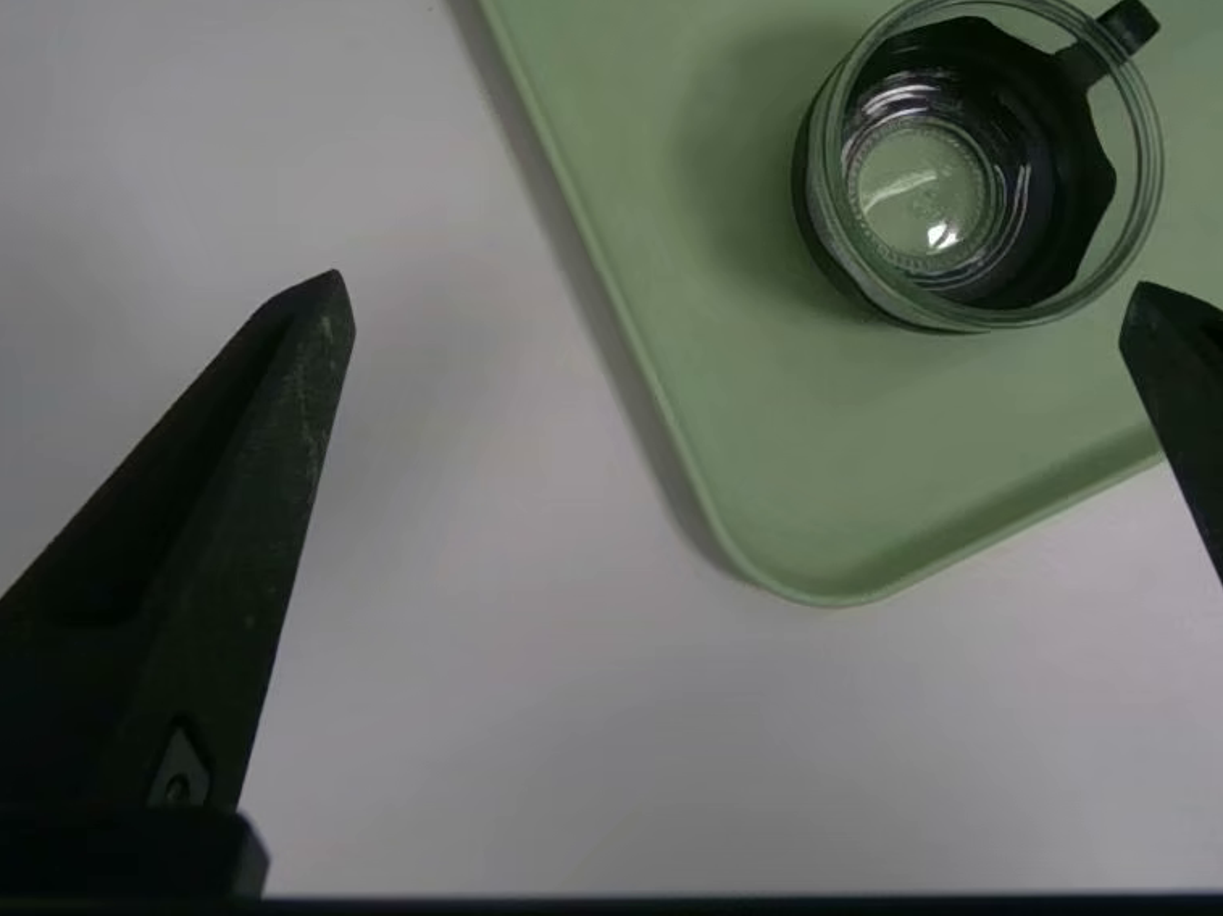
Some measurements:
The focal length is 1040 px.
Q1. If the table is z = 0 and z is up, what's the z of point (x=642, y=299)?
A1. It's 0.0cm up.

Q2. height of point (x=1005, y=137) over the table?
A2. It's 1.6cm up.

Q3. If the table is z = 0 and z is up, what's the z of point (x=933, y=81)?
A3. Its height is 1.7cm.

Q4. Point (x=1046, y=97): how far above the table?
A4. It's 2.9cm up.

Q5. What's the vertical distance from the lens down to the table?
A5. It's 26.5cm up.

